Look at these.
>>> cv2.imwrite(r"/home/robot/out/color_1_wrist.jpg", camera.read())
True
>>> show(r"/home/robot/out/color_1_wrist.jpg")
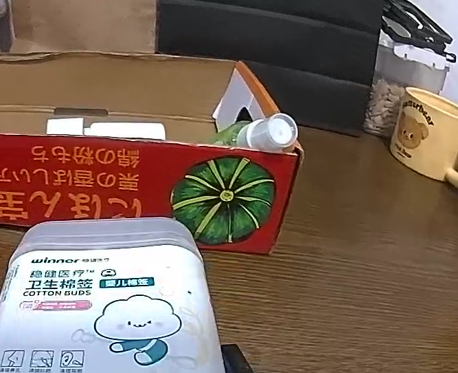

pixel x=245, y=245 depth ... 26 cm
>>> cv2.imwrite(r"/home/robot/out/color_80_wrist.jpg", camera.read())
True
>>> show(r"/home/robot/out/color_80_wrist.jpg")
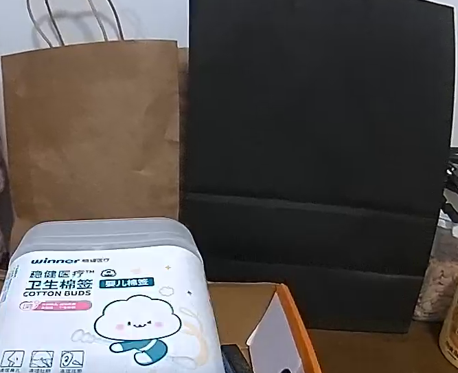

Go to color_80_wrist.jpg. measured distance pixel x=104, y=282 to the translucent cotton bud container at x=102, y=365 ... 3 cm
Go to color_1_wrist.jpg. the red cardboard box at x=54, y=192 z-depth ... 22 cm
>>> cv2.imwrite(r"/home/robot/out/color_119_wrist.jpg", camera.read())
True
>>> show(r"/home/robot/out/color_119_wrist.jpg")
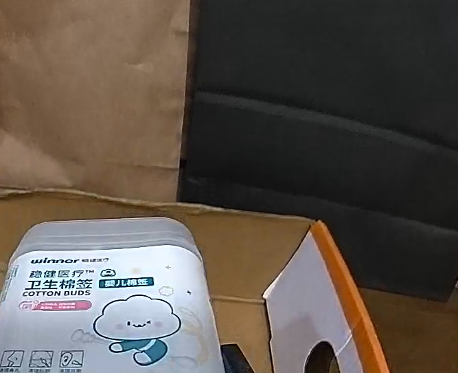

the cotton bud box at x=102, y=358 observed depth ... 8 cm
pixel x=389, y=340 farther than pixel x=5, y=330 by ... 20 cm
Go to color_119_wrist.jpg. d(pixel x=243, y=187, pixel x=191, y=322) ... 21 cm
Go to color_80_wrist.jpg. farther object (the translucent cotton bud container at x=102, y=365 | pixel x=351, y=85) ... pixel x=351, y=85
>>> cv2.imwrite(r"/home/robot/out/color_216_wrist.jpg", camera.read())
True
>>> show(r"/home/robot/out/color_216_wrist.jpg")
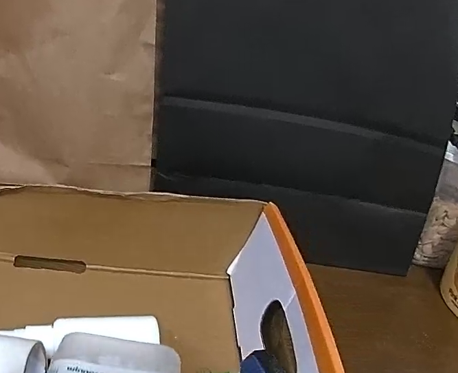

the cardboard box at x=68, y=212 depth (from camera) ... 29 cm
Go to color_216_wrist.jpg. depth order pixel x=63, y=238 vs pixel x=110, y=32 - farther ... pixel x=110, y=32
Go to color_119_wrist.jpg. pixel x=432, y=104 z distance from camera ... 28 cm
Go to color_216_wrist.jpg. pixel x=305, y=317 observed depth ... 21 cm
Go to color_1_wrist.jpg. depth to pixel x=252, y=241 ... 25 cm
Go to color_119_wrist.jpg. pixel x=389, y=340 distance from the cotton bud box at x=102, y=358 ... 26 cm
